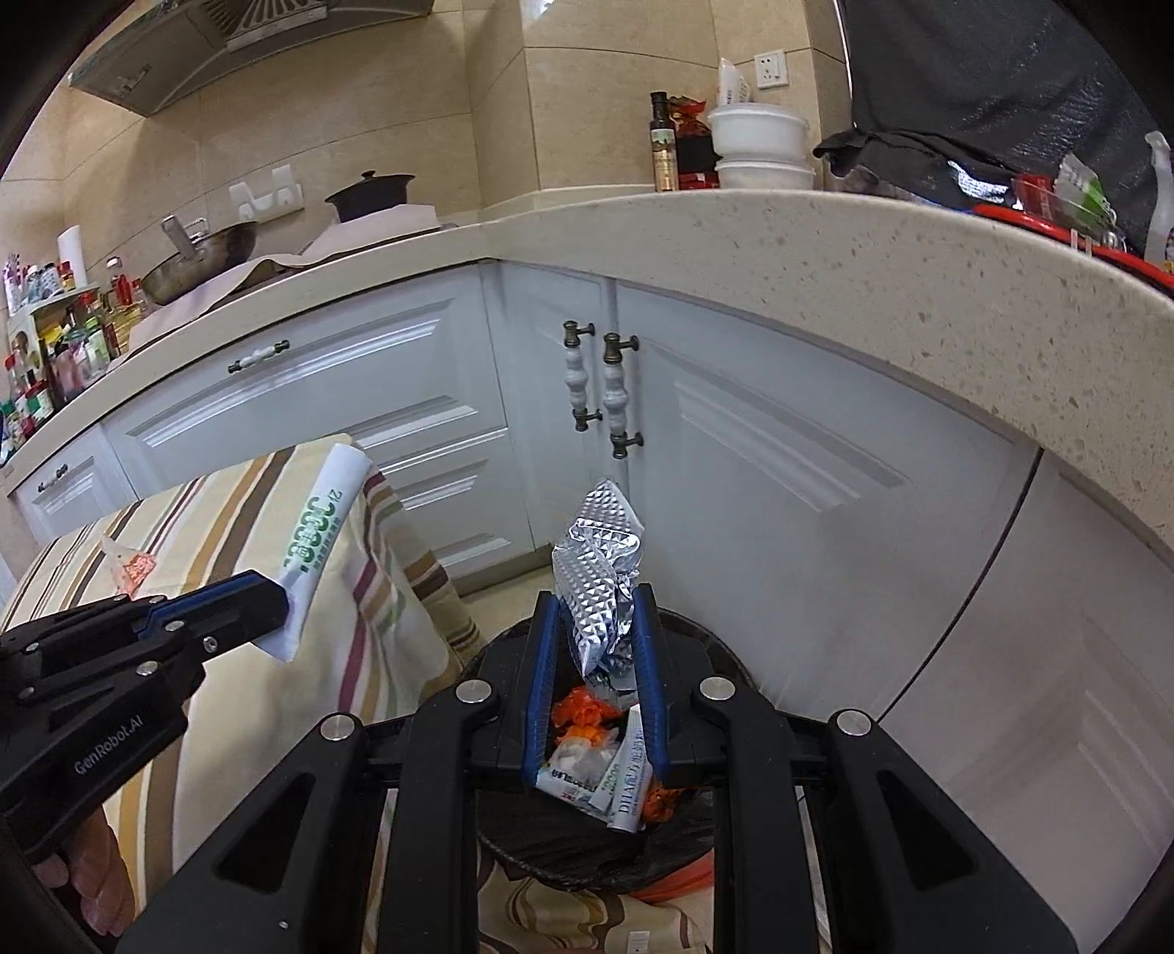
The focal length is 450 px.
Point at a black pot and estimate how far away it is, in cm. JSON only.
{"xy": [376, 194], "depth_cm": 69.3}
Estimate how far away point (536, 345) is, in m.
0.616
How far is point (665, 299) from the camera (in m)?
0.298
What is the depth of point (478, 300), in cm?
68.4
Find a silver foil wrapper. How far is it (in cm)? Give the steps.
Location: (596, 555)
Edges: (554, 575), (635, 582)
Size in pixels = sqrt((635 - 554)^2 + (582 - 575)^2) = 81 px
Real size: about 2.3 cm
Depth = focal length * real size / size in pixels = 450 * 2.3 / 81 = 12.8 cm
